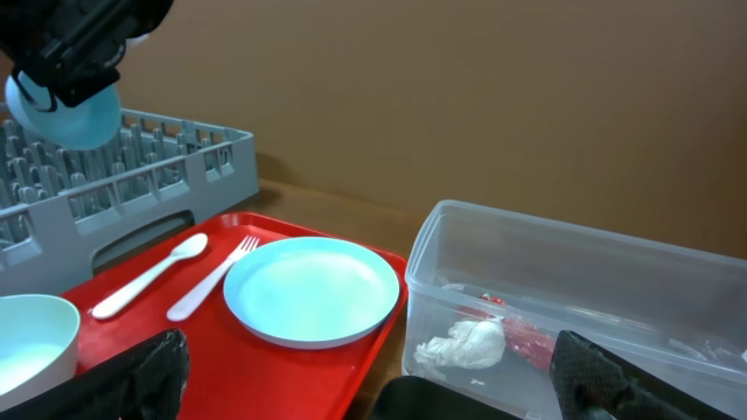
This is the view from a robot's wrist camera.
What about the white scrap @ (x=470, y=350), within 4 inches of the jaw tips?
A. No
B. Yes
A
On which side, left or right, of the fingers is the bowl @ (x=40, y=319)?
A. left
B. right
A
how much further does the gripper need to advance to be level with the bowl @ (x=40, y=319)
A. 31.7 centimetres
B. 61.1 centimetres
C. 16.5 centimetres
C
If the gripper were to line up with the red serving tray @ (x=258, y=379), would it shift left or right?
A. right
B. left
B
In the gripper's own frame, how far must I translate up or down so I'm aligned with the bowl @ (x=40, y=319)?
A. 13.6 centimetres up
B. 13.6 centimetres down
B
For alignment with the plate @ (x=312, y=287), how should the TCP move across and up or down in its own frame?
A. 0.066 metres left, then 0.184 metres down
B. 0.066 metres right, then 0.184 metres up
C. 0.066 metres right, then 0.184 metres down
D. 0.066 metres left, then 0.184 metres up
A
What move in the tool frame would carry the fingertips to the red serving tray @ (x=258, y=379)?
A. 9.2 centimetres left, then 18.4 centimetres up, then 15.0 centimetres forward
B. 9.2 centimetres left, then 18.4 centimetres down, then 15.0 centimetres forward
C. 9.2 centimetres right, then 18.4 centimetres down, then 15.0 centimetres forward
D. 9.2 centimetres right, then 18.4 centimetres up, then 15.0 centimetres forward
B
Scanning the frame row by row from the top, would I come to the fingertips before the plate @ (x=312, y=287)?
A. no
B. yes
A
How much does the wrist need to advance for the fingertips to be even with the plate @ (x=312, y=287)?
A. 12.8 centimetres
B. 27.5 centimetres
B
